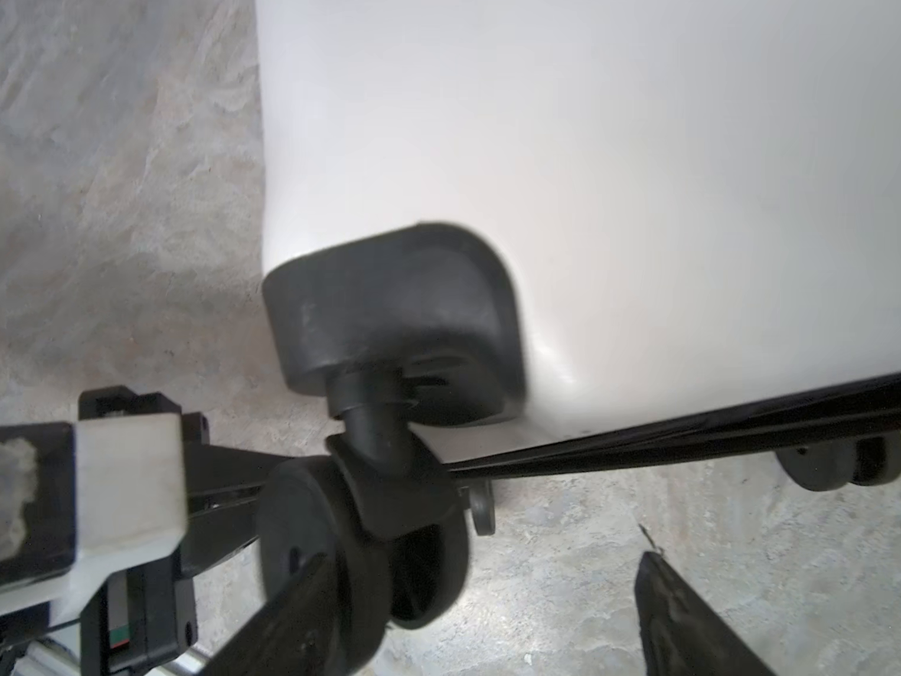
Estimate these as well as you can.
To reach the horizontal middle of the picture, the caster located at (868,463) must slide left.
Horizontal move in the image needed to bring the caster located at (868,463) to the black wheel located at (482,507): left.
